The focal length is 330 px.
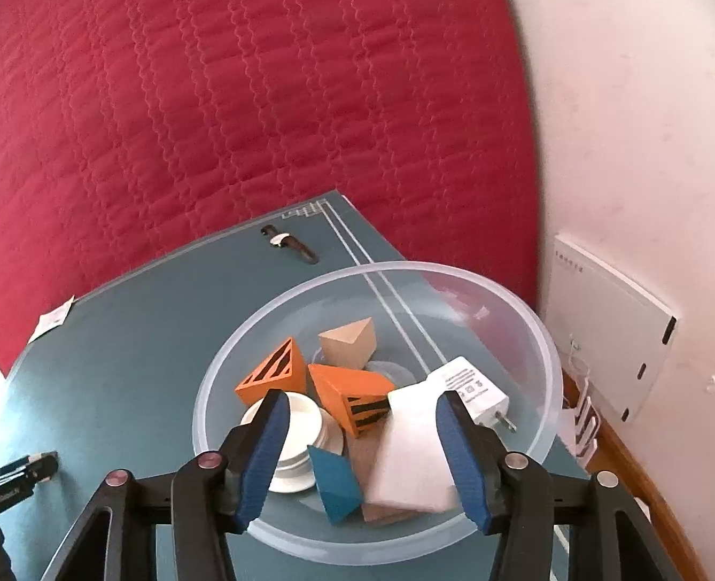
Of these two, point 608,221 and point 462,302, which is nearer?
point 462,302

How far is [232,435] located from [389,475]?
0.262ft

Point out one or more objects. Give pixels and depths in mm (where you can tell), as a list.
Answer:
- wristwatch (288, 243): 418 mm
- white round lid (296, 429)
- blue block (336, 488): 129 mm
- white plug adapter (475, 389): 168 mm
- plain wooden wedge (352, 346): 211 mm

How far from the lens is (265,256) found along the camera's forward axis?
0.44 metres

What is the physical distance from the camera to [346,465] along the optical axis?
0.474 ft

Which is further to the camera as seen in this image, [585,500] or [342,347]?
[342,347]

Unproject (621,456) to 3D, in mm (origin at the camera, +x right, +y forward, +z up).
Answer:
(689, 570, -418)

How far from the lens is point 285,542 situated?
4.23 inches

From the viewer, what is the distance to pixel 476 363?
0.21 meters

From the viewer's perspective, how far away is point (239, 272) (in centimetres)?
41.7

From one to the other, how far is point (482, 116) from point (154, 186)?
0.69 meters

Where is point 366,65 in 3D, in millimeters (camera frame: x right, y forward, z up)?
(15, 519, 426)

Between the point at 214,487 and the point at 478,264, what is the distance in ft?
2.60

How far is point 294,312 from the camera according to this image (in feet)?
0.88

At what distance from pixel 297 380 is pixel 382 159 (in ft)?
1.72

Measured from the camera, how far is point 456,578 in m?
0.10

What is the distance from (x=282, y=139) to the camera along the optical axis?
1.834ft
